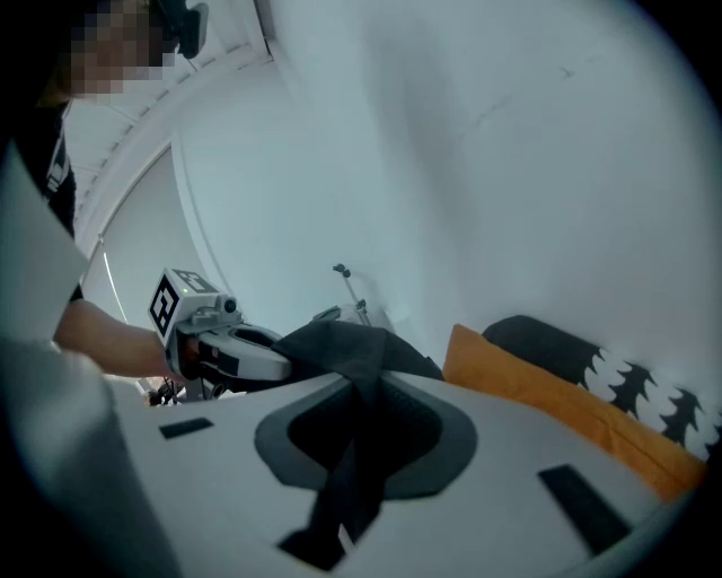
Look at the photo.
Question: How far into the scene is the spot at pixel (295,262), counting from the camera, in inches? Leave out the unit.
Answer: 38.9

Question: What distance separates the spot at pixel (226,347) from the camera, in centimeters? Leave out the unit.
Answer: 13.5

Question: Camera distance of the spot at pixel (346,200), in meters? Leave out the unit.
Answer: 0.946

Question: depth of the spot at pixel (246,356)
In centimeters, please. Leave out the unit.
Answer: 13.6

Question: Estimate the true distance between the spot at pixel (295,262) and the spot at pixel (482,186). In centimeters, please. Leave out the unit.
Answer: 98.6

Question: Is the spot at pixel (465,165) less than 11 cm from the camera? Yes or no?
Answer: No.

